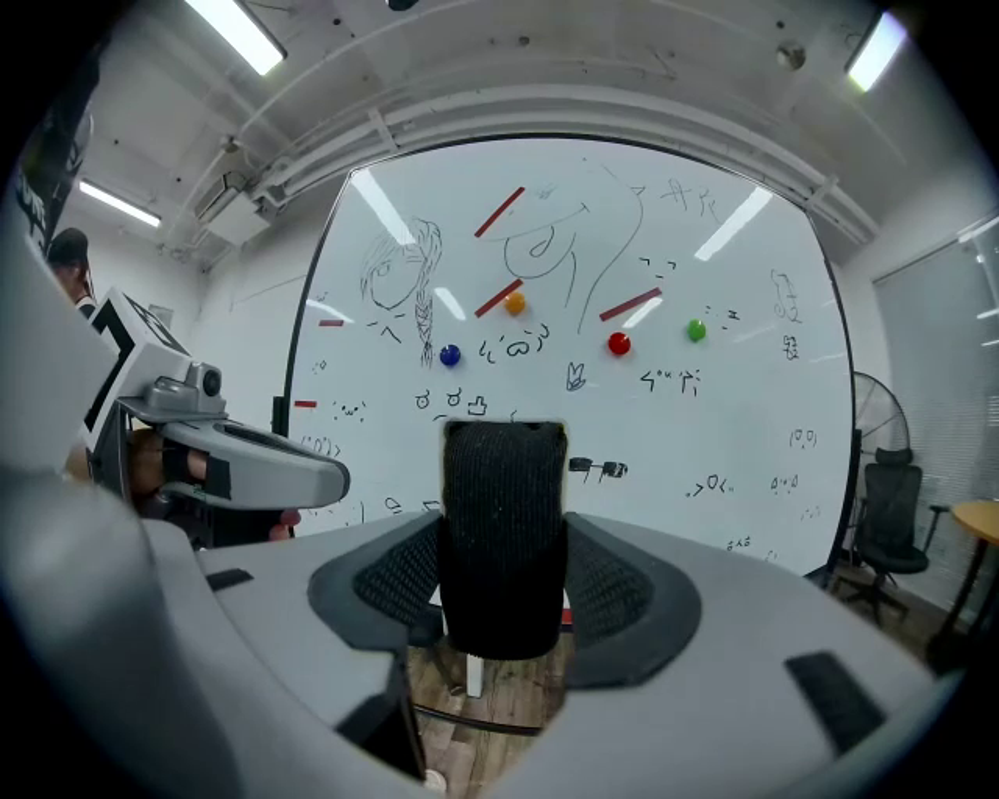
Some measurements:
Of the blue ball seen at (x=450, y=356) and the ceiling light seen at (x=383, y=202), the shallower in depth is the blue ball.
